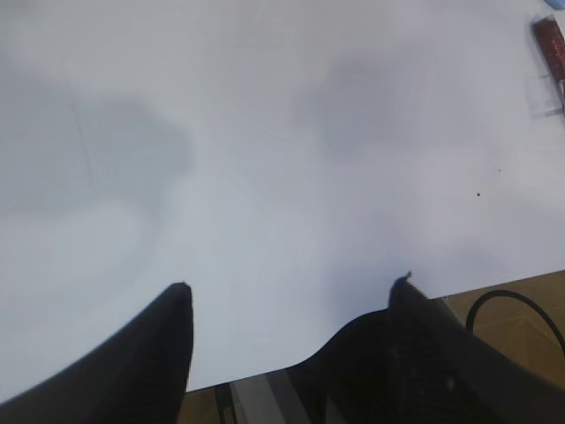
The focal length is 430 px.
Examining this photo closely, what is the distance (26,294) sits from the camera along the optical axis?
10.51 inches

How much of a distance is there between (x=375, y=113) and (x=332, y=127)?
0.033 m

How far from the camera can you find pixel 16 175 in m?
0.260

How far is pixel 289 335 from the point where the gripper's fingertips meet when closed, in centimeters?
19.4

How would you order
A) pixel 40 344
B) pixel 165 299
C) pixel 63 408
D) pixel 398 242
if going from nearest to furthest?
1. pixel 63 408
2. pixel 165 299
3. pixel 40 344
4. pixel 398 242

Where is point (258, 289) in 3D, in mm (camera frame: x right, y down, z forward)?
(-17, 63, 296)

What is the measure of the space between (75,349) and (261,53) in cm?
22.2

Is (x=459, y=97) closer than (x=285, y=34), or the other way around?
(x=285, y=34)

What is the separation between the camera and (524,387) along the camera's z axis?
0.233 ft

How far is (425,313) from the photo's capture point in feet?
0.322

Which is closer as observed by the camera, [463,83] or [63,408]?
[63,408]

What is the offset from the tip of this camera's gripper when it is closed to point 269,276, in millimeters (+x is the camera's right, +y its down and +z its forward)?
(-11, 23, 177)

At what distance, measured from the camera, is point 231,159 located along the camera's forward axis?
0.936ft

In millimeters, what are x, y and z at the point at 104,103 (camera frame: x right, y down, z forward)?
(-109, -57, 267)

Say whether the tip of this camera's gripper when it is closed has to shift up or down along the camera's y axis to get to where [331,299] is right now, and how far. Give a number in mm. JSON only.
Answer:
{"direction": "down", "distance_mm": 41}

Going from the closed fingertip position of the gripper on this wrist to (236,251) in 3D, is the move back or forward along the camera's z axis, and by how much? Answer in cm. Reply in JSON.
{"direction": "forward", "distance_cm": 17.0}

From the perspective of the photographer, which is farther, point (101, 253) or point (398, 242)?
point (398, 242)

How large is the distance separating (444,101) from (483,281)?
0.138 metres

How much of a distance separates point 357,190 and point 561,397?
0.240 m

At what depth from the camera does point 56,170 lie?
265mm

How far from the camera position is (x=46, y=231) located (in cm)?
26.6

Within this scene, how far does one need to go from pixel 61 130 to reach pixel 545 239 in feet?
1.155

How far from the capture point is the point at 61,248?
0.882 feet

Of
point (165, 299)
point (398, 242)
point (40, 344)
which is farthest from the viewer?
point (398, 242)

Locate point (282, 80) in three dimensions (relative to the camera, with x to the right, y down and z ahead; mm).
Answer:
(0, -77, 288)

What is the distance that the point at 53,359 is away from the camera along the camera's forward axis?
27.3cm

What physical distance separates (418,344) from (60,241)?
239 mm
